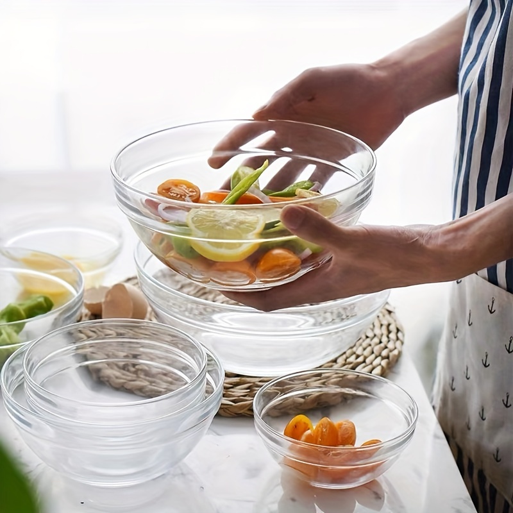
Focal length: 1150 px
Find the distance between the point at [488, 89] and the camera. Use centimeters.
100.4 centimeters
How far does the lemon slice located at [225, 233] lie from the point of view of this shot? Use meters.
0.896 meters
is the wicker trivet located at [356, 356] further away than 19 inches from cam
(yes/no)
yes
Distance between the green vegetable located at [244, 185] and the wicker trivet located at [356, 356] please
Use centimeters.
24.6 centimeters
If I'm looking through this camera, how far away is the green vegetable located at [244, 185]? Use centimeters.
95.3 centimeters
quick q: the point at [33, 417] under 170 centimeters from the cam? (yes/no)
yes
